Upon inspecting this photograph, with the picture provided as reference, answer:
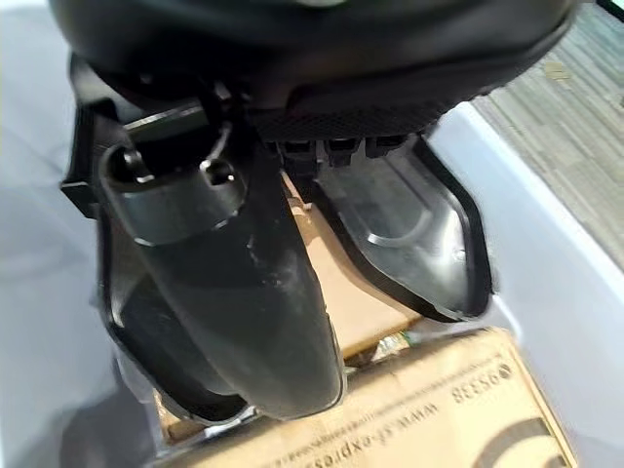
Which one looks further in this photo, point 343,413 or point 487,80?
point 343,413

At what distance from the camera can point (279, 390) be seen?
0.283 ft

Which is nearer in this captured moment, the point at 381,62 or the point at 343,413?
the point at 381,62

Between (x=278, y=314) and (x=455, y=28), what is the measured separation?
2.50 inches

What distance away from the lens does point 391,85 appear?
5.3 centimetres

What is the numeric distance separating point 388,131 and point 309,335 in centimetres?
5.5

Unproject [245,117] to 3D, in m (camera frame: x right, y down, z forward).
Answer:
(-0.013, -0.025, 0.059)

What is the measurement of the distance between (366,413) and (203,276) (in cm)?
15.1

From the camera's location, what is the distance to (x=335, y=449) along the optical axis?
0.528ft

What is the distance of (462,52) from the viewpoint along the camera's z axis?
0.046 m

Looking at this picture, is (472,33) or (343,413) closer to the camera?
(472,33)

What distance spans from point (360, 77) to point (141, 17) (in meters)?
0.033

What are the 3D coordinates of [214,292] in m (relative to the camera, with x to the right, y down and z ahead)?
(-0.021, 0.011, 0.064)

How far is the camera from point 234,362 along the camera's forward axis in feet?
0.251

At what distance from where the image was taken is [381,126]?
2.55 inches

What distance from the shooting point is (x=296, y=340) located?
0.256 feet

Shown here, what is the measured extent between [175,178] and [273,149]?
0.029 m

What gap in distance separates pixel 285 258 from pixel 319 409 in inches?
2.38

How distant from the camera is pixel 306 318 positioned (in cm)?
7.7

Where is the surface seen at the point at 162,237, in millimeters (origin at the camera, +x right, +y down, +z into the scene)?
(-28, -1, 56)

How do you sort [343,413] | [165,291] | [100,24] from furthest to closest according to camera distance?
[343,413], [165,291], [100,24]

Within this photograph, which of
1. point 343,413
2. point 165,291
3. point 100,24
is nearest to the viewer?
point 100,24

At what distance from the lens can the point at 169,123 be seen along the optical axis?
53 mm
